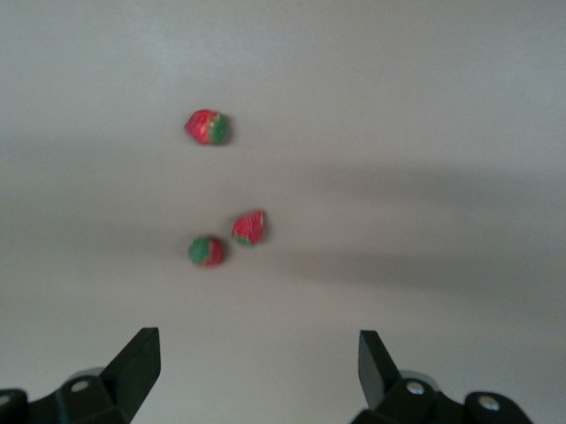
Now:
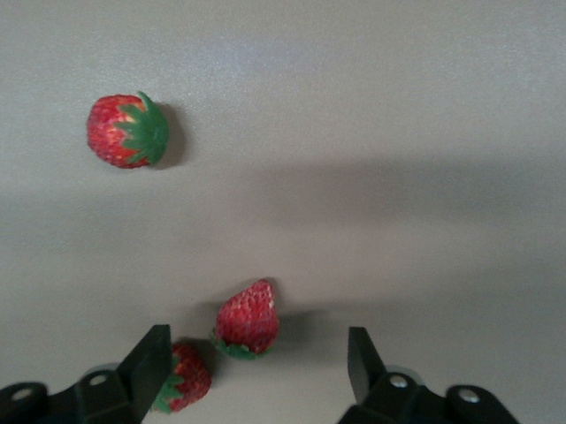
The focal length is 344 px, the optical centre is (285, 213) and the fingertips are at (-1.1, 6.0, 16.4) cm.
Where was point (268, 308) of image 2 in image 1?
[260, 225]
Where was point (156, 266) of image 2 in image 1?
[206, 195]
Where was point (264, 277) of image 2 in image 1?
[261, 209]
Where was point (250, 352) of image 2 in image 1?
[249, 242]
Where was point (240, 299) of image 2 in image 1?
[246, 218]
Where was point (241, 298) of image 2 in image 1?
[247, 218]
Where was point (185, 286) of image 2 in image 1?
[219, 207]
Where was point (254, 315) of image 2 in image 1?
[253, 226]
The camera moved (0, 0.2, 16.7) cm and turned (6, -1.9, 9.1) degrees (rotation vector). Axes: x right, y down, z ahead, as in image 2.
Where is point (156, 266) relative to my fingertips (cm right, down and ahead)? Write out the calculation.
Match in image 1: (206, 195)
Lens distortion: small
Without the rotation = (206, 195) rotated by (-6, 1.9, -9.1) degrees = (219, 243)
Shift in x = 219 - 156 = 63 px
Pixels from centre = 219 - 285 = -66 px
Depth = (focal length * move right - pixels from centre * move ahead) / shift = (344 * 0 - (-66) * 16.7) / 63 = (0 - (-1102.2)) / 63 = 1102.2 / 63 = 17.5 cm
Right of the camera = (x - centre x) * depth / focal length = (156 - 285) * 17.5 / 344 = -6.6 cm
Down from the camera = (y - centre y) * depth / focal length = (266 - 213) * 17.5 / 344 = 2.7 cm
From the fingertips = (right, down, depth) - fingertips = (-6.6, 2.7, 17.5) - (-1.1, 6.0, 16.4) = (-5.5, -3.3, 1.1) cm
Between the fingers? no
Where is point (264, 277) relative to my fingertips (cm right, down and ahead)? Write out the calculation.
Match in image 1: (261, 209)
Lens distortion: small
Without the rotation = (261, 209) rotated by (-6, 1.9, -9.1) degrees = (275, 248)
Shift in y = 248 - 277 = -29 px
Pixels from centre = 248 - 213 = 35 px
Depth = (focal length * move down - pixels from centre * move ahead) / shift = (344 * 0.2 - 35 * 16.7) / (-29) = (68.8 - 584.5) / (-29) = -515.7 / (-29) = 17.8 cm
Right of the camera = (x - centre x) * depth / focal length = (264 - 285) * 17.8 / 344 = -1.1 cm
Down from the camera = (y - centre y) * depth / focal length = (277 - 213) * 17.8 / 344 = 3.3 cm
From the fingertips = (right, down, depth) - fingertips = (-1.1, 3.3, 17.8) - (-1.1, 6.0, 16.4) = (0.0, -2.7, 1.4) cm
Between the fingers? no
